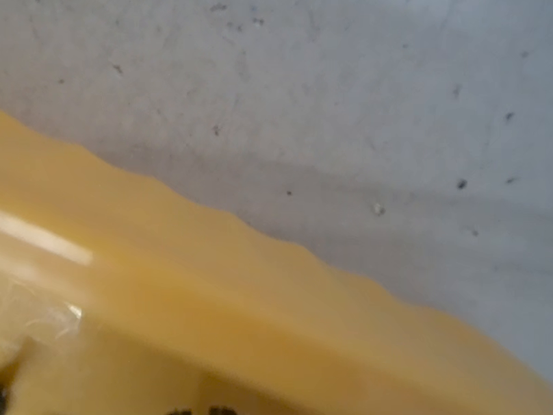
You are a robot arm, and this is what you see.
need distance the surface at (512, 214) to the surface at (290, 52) My estimate is 2.3 in.
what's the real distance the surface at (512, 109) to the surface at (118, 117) ~3.2 in
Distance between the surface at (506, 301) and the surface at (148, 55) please They're about 3.6 in apart.
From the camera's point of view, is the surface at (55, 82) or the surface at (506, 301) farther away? It would be the surface at (506, 301).
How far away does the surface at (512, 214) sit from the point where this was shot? Maybe 4.2 in.
